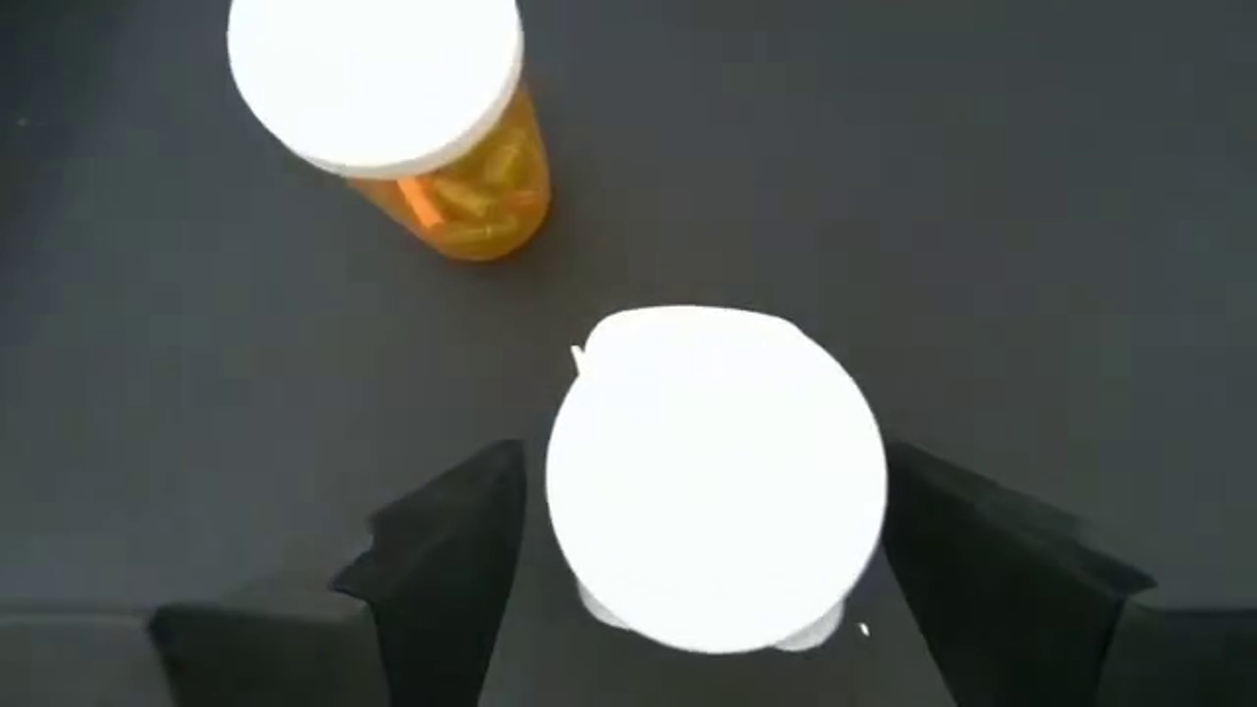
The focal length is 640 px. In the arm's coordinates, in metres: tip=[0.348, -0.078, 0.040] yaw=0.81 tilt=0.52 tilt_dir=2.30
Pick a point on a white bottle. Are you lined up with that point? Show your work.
White bottle: pixel (717, 393)
Spot straight below the gripper: (692, 470)
Gap right in the image ≈ 0.000 m
Gap up in the image ≈ 0.010 m
Image right, in the arm's axes = (cos(yaw), sin(yaw)) = (cos(0.81), sin(0.81)) = (0.689, 0.724)
Image up, in the arm's axes = (-sin(yaw), cos(yaw)) = (-0.724, 0.689)
Move = gap right × image right + gap up × image up = 0.000 × (0.689, 0.724) + 0.010 × (-0.724, 0.689) = (-0.007, 0.007) m
Goal = tip + move = (0.348, -0.078) + (-0.007, 0.007) = (0.341, -0.071) m
Length of the move = √((-0.007)² + 0.007²) = 0.010 m
Lined up (within 0.02 m)? 0.010 < 0.02, so yes
